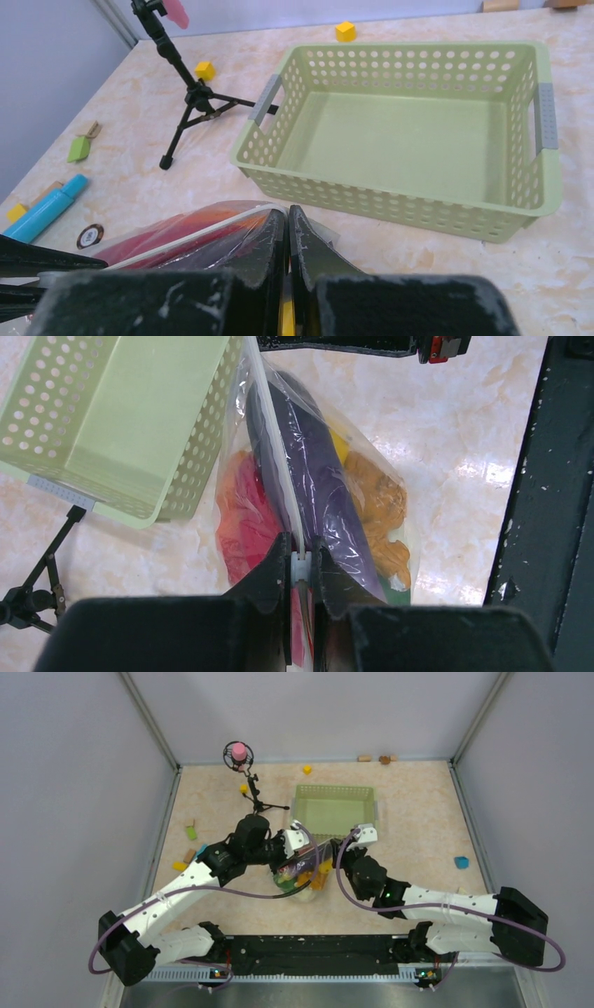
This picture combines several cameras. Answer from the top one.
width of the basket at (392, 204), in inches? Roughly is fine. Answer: It's about 12 in across.
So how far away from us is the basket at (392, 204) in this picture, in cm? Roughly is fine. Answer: Looks like 28 cm.
